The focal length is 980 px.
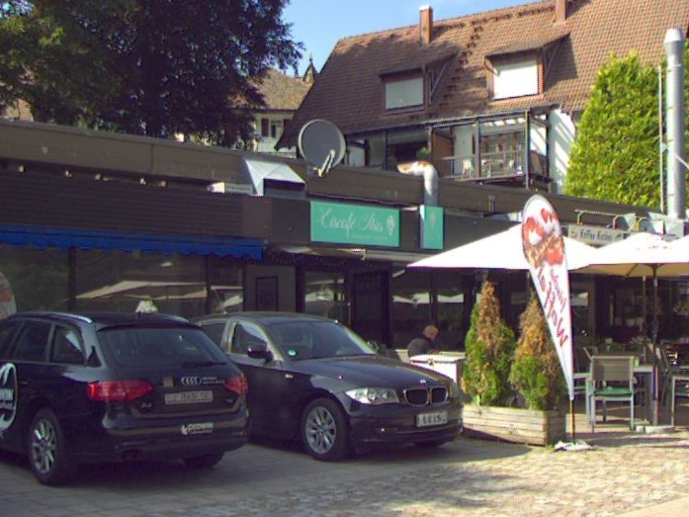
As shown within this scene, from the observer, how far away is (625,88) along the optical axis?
33.3m

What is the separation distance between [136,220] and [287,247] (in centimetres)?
274

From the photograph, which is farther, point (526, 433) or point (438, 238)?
point (438, 238)

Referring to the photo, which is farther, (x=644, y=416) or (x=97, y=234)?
(x=644, y=416)

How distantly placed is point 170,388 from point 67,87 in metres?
30.2

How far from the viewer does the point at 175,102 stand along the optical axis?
40.5 meters

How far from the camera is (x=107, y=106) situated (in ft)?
136

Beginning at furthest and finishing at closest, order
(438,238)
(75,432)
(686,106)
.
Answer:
(686,106), (438,238), (75,432)

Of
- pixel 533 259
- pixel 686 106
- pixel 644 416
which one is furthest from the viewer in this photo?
pixel 686 106

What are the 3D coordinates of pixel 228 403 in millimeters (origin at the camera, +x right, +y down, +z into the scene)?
(-994, 1191, 8260)

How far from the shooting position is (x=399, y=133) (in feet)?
147

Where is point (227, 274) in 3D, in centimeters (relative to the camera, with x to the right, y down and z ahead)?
(-232, 31, 1912)

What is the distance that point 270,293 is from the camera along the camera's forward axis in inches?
722

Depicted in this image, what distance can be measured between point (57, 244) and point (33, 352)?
10.6 feet

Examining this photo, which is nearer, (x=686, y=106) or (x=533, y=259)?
(x=533, y=259)

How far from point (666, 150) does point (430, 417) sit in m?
24.7

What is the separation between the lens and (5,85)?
34.3 m

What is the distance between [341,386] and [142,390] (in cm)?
236

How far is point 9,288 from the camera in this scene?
43.7 ft

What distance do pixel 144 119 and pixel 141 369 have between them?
3434cm

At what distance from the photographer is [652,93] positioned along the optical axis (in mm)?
32603

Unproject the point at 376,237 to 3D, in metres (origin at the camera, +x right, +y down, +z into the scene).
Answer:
(0.49, -0.32, 16.19)

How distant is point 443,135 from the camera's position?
139 feet
